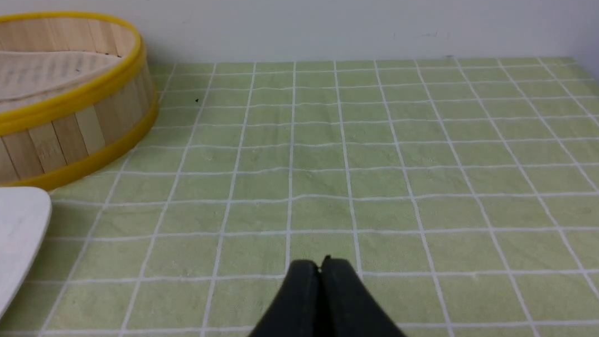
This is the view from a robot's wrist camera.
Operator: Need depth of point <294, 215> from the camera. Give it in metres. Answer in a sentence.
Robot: It's about 0.371 m away.
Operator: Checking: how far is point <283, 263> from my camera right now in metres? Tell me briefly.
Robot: 0.333 m or so.
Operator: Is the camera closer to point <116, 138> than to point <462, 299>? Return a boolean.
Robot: False
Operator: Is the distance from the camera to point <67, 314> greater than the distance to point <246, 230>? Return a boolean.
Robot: False
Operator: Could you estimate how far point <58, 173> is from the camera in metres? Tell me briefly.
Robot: Depth: 0.407 m.
